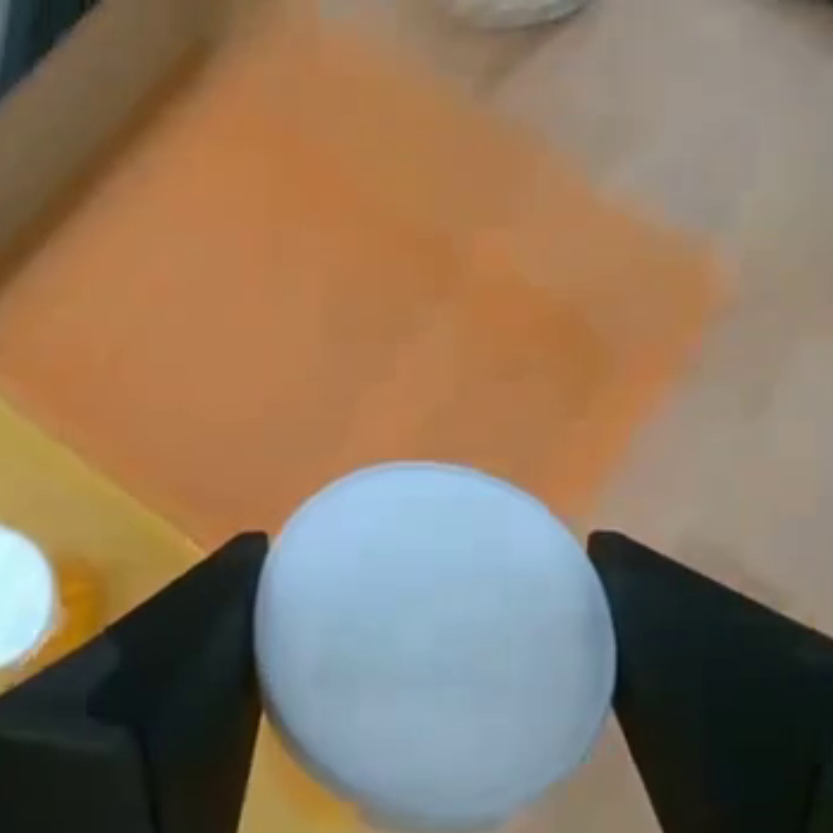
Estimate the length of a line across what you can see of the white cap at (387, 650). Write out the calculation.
Physical span ≈ 4.2 cm
Endpoints: (254, 650), (614, 650)
Span in the image = 614 − 254 = 360 px
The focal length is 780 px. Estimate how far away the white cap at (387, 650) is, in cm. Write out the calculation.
Distance from the camera = focal length × physical span / span in the image = 780 × 4.2 / 360 = 9.1 cm
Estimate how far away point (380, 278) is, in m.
0.336
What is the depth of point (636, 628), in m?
0.089
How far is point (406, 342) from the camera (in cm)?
32.9
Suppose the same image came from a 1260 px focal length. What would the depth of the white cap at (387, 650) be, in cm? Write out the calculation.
Distance from the camera = focal length × physical span / span in the image = 1260 × 4.2 / 360 = 14.7 cm
